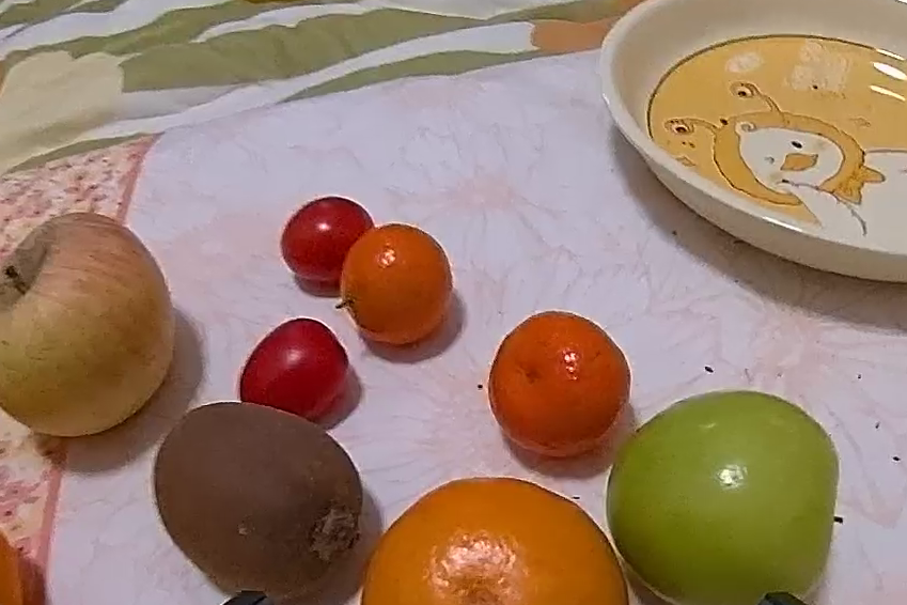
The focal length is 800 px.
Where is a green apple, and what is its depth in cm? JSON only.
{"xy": [720, 495], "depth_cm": 16.5}
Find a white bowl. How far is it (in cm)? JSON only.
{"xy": [850, 128], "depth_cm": 29.2}
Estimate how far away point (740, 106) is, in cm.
30.5
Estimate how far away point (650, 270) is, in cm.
26.2
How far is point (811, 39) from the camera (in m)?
0.332
